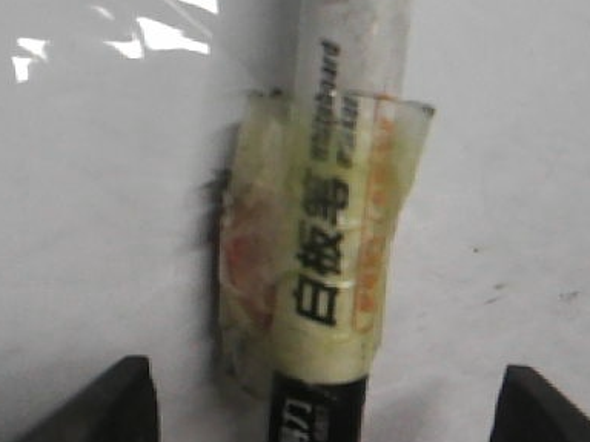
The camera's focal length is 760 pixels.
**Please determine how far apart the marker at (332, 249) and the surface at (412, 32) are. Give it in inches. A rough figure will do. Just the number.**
2

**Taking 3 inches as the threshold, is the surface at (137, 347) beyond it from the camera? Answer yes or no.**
yes

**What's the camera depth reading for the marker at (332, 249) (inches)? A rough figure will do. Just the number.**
4

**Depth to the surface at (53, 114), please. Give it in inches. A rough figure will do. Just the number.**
4

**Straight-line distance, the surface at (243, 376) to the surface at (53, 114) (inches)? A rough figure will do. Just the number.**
2

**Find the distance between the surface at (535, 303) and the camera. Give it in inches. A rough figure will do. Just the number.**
6

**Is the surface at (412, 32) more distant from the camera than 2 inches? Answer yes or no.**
yes

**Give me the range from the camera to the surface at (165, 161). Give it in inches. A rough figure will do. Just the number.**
4

